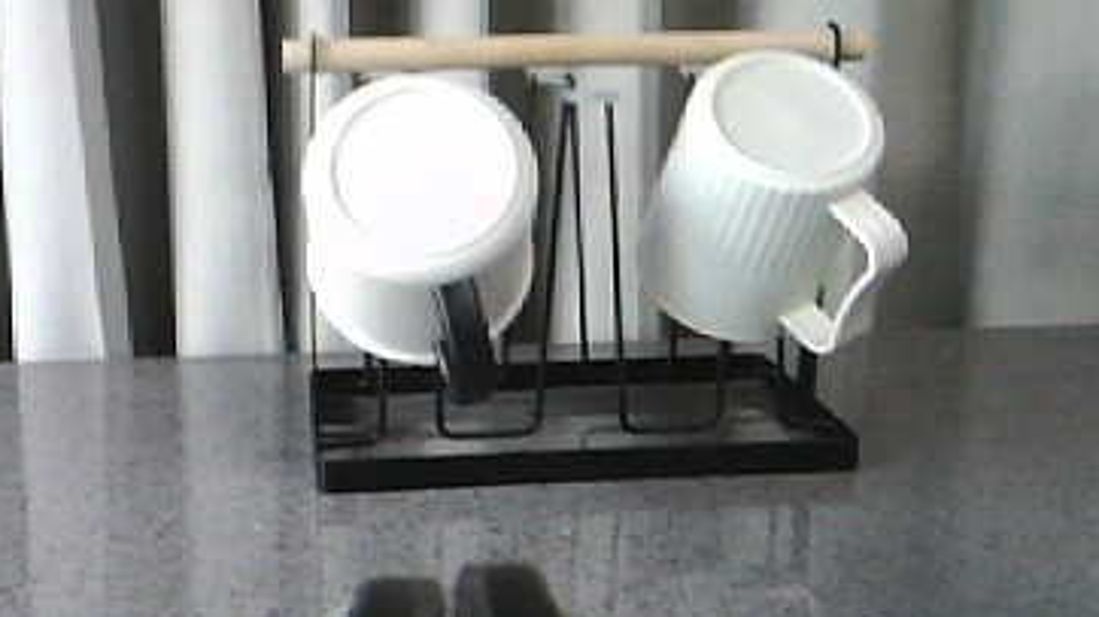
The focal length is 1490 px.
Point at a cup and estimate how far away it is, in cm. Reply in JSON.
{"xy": [760, 199], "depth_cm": 56.1}
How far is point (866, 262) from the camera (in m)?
0.566
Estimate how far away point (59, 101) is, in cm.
74.3
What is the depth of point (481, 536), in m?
0.553
